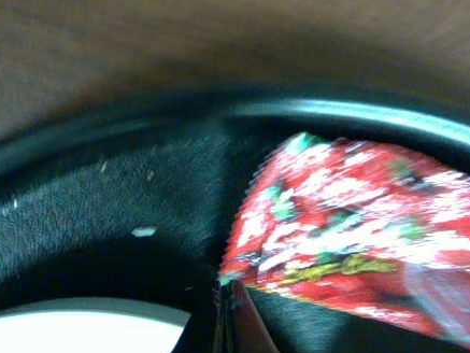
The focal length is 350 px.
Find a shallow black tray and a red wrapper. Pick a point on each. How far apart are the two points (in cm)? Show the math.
Shallow black tray: pixel (32, 211), depth ≈ 11.1 cm
Red wrapper: pixel (374, 235), depth ≈ 11.0 cm
Gap in the image plane ≈ 10.9 cm
Depth gap = 11.1 − 11.0 = 0.1 cm
Total distance = √(gap in the image plane² + depth gap²) = √(10.9² + 0.1²) = 10.9 cm
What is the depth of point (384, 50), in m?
0.109
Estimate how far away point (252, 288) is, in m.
0.121
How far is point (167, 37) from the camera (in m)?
0.106
